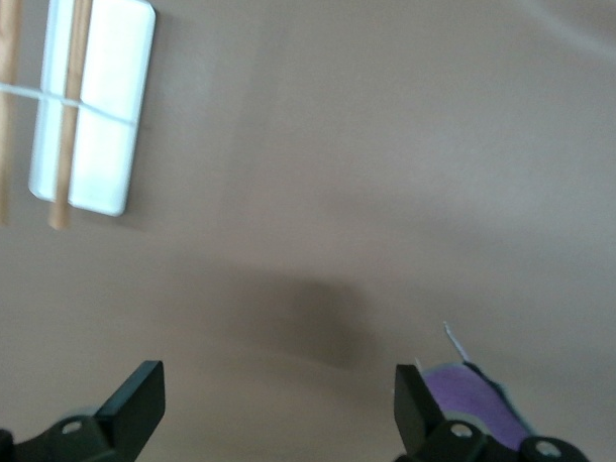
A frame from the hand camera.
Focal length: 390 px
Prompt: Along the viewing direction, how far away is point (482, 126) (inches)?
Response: 18.8 inches

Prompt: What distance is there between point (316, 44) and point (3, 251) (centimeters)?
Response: 45.3 centimeters

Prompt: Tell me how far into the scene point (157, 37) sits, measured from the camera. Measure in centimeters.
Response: 43.4 centimeters

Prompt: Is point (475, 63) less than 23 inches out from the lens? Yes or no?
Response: Yes

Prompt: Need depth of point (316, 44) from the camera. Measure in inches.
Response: 17.6 inches

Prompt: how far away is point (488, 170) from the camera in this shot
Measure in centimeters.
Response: 49.0 centimeters

